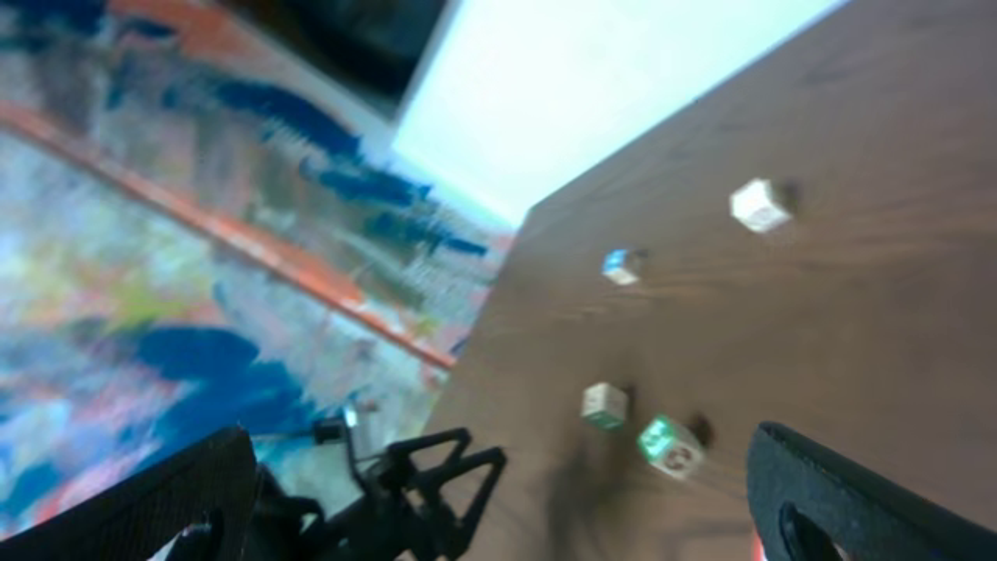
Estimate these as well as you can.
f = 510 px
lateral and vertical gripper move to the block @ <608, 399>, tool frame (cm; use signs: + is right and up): (+10.5, -22.7)
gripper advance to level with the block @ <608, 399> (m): 0.310
